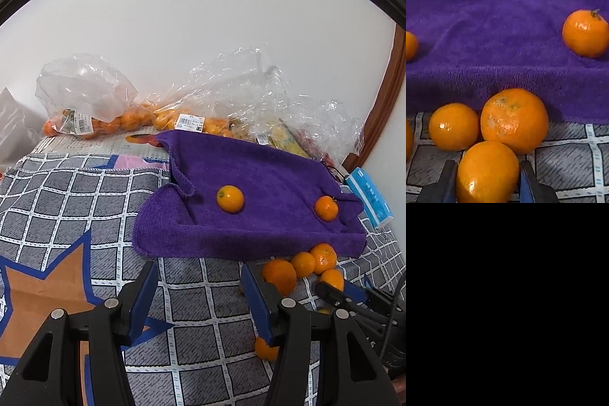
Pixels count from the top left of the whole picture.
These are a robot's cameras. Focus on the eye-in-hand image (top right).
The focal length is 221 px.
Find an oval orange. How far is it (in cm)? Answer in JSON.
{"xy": [486, 180], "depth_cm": 10.0}
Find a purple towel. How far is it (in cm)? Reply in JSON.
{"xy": [505, 39], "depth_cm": 21.4}
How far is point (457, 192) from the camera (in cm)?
10.3
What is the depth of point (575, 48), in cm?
17.2
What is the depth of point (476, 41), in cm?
21.9
